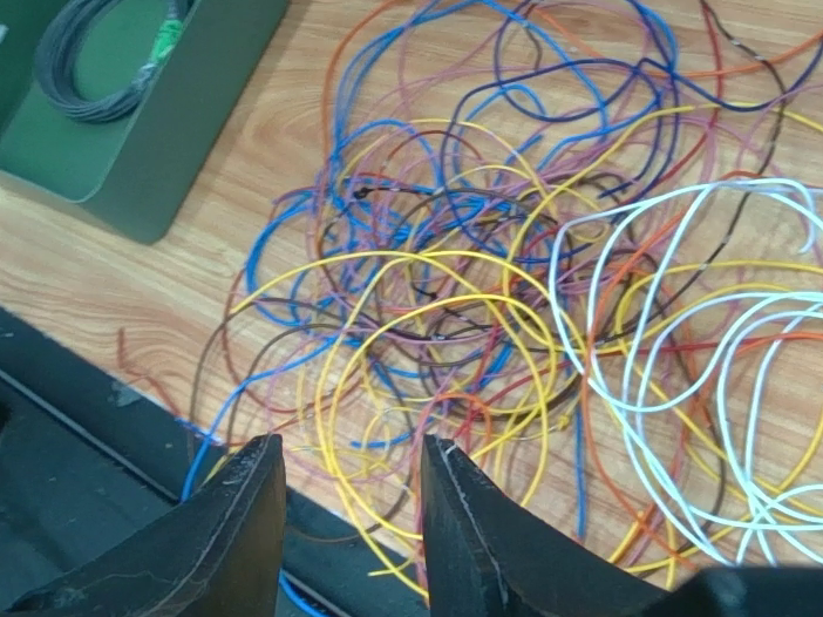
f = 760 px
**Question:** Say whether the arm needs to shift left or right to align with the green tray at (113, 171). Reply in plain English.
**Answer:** Aligning the TCP with the green tray at (113, 171) requires a shift to the left.

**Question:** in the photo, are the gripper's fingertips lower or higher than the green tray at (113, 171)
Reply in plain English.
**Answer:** The gripper's fingertips are lower in the photo.

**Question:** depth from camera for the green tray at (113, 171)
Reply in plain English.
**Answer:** The distance between the lens and the green tray at (113, 171) is 38.9 centimetres.

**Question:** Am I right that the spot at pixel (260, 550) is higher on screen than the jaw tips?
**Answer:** No.

